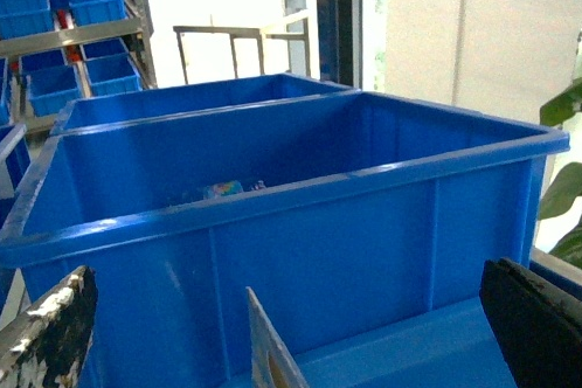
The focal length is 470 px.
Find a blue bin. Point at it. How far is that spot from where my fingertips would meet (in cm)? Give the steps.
Where the fingertips would meet: pixel (292, 280), depth ≈ 10.0 cm
Blue bin: pixel (387, 203), depth ≈ 37.5 cm
Forward = object depth - fingertip depth = 37.5 - 10.0 = 27.5 cm
Right of the fingertips ≈ 9.9 cm
Down from the fingertips ≈ 0.2 cm
Distance = √(forward² + right² + down²) = √(27.5² + 9.9² + 0.2²) = 29.2 cm
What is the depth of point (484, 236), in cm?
42.7
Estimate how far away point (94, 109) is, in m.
0.905
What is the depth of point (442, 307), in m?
0.430
